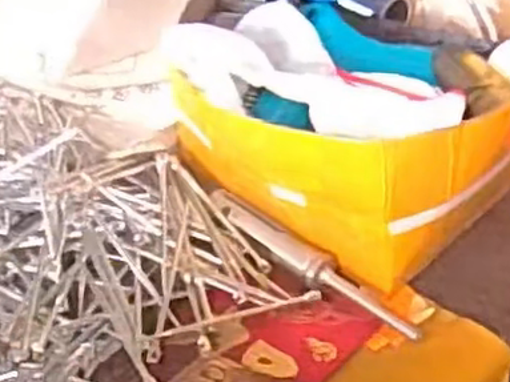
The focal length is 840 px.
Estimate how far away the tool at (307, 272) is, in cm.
41.6
